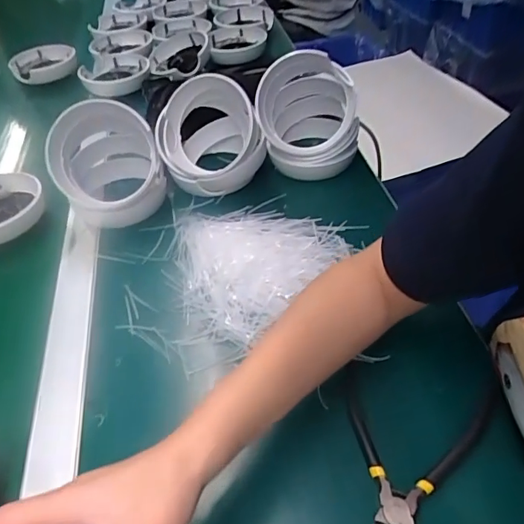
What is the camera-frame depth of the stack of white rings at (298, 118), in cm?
59.6
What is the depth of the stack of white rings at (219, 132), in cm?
58.4
